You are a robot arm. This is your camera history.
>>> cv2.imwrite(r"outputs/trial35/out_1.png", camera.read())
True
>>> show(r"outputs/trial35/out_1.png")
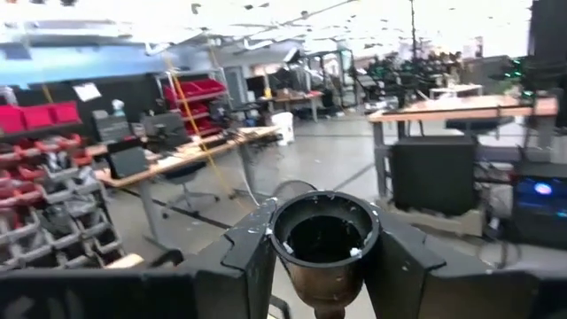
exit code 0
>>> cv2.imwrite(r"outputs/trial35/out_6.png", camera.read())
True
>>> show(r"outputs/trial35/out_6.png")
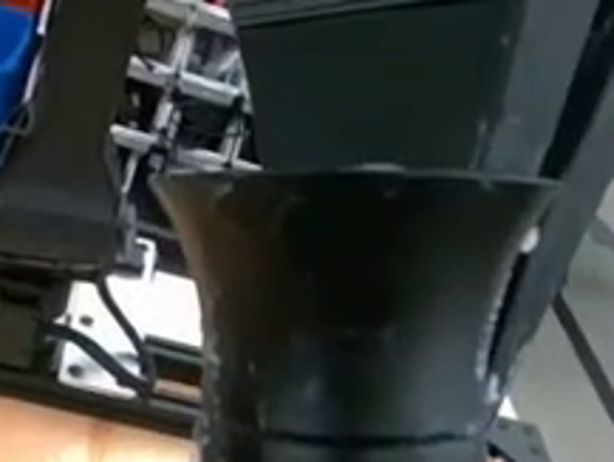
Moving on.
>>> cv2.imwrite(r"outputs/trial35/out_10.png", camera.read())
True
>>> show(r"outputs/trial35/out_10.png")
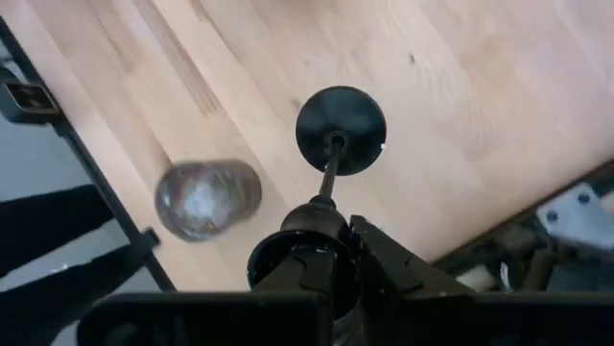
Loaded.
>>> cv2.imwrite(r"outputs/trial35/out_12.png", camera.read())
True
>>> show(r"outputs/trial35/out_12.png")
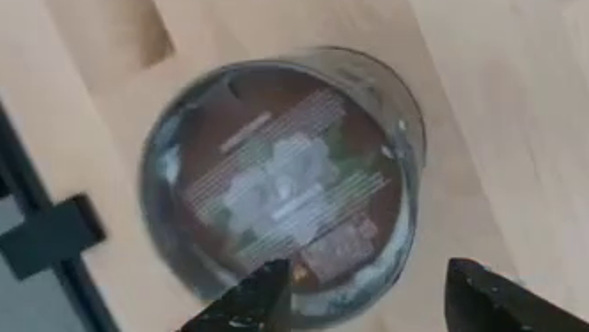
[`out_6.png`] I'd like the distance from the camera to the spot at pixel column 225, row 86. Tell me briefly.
Approximately 2.12m.
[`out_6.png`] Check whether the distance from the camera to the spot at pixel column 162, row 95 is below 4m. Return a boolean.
True
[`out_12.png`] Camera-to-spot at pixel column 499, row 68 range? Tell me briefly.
It's roughly 0.22m from the lens.
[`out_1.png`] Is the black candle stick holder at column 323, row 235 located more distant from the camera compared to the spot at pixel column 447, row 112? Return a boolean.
False
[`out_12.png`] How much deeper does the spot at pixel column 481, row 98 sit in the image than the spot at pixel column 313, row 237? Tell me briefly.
Roughly 0.06m.
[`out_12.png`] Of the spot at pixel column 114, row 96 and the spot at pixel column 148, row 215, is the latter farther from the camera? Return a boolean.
False
